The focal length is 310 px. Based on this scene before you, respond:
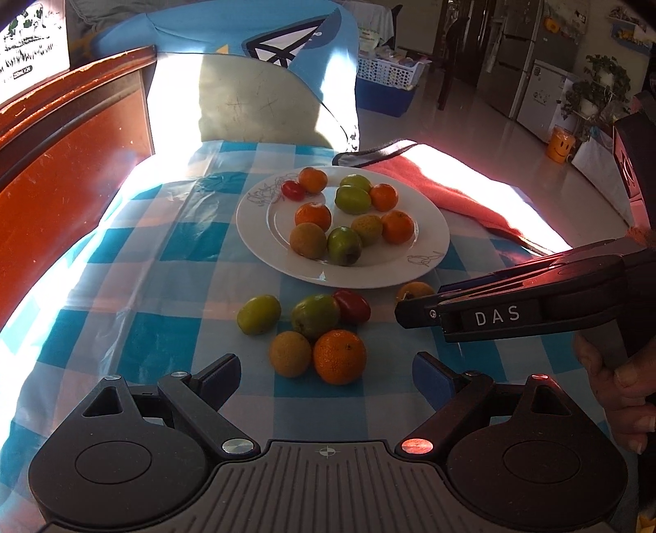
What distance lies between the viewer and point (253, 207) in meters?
0.284

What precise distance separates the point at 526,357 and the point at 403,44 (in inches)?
181.38

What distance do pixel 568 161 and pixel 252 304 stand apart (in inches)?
102.84

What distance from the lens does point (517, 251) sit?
11.88 inches

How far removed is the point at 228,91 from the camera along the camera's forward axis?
0.357 meters

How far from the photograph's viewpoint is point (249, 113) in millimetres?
385

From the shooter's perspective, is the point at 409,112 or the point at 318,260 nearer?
the point at 318,260

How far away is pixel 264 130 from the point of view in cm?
40.6

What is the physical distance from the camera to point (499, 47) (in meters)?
2.128

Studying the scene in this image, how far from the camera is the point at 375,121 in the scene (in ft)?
4.934

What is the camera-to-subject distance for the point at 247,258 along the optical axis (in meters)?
0.251

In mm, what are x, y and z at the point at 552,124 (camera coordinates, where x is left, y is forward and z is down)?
(-1841, 1747, -1311)

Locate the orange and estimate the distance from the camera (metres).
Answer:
(339, 356), 0.171 metres

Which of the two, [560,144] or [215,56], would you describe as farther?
[560,144]

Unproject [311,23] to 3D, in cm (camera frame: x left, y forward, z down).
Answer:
(2.2, 28.9, -33.8)

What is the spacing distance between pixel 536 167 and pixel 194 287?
2.095 meters

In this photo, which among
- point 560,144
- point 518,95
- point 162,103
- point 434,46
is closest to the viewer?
point 162,103

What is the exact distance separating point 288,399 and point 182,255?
0.158 m
